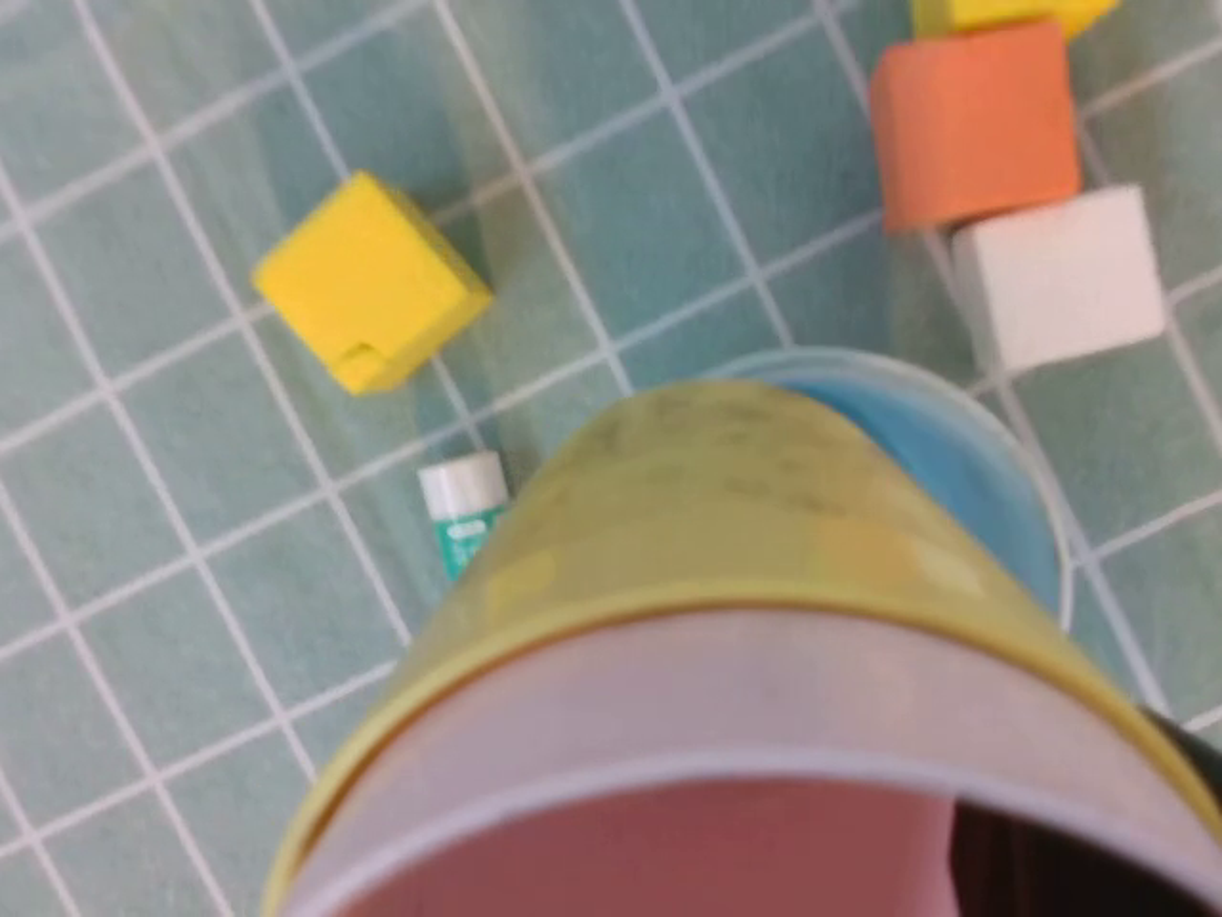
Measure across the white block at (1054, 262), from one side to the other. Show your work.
Physical span ≈ 3.1 cm
Opposite edges: (1041, 209), (1079, 355)
Span in pixels = √((1079 − 1041)² + (355 − 209)²) = 151 px
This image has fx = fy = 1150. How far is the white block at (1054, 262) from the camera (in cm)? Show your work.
Distance from the camera = focal length × physical span / span in pixels = 1150 × 3.1 / 151 = 23.6 cm
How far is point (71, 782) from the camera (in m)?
0.298
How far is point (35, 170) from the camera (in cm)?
28.1
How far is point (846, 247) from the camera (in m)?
0.265
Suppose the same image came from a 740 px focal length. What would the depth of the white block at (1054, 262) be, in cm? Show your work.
Distance from the camera = focal length × physical span / span in pixels = 740 × 3.1 / 151 = 15.2 cm
